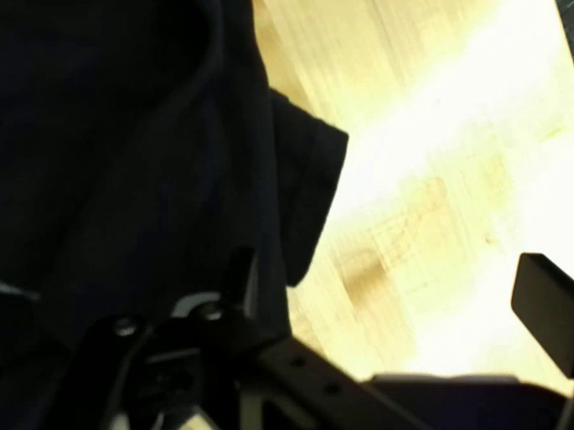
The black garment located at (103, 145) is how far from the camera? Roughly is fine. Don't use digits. Seven inches.
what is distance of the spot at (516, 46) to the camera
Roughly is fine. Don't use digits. Eleven inches.
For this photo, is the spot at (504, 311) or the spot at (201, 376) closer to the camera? The spot at (201, 376).
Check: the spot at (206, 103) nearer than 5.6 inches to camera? No.
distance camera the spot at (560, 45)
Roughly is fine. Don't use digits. Twelve inches.
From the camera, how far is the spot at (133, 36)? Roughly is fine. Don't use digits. Seven inches.
